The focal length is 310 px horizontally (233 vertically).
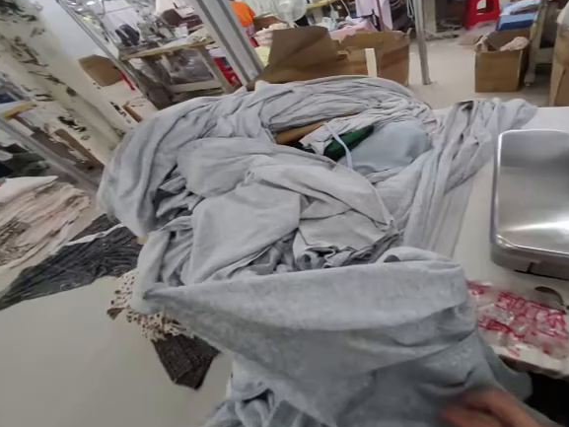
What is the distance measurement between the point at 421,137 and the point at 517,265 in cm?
29.9

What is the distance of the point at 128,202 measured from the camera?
0.55 m

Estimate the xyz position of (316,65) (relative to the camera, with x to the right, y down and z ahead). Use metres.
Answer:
(0.068, -0.444, 0.634)

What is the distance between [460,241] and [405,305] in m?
0.16

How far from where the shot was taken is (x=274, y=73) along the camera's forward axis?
0.63 metres

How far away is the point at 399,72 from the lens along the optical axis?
1772mm

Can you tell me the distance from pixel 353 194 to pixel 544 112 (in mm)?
442

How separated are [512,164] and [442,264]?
17.3 cm

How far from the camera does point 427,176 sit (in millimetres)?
424

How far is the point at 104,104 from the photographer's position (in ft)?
1.75

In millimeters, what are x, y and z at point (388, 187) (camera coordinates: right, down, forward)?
(151, -48, 436)

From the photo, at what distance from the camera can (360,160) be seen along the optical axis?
1.675 feet

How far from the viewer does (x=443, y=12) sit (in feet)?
9.14

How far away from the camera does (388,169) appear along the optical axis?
490 mm

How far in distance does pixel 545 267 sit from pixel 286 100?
511 mm

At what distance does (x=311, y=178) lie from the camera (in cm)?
43.5

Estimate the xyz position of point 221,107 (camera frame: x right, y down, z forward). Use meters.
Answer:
(-0.120, -0.266, 0.574)

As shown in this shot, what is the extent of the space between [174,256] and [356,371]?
31.4 cm
